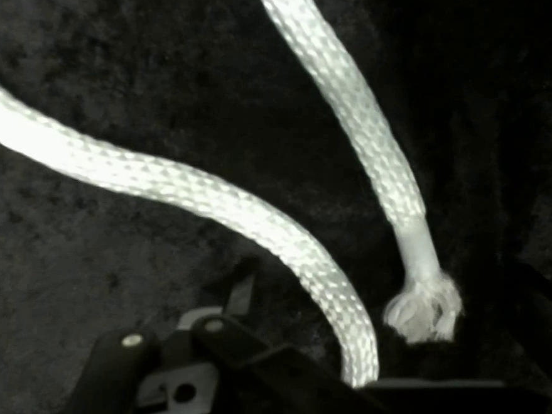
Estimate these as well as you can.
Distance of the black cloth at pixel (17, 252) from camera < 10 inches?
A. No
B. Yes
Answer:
B.
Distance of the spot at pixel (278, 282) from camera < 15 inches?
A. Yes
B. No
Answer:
A.
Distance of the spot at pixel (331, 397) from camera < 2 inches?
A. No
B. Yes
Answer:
A.
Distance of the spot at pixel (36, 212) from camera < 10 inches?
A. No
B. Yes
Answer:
B.
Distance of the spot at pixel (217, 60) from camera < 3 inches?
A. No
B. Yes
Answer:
A.
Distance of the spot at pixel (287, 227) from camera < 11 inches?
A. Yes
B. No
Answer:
A.
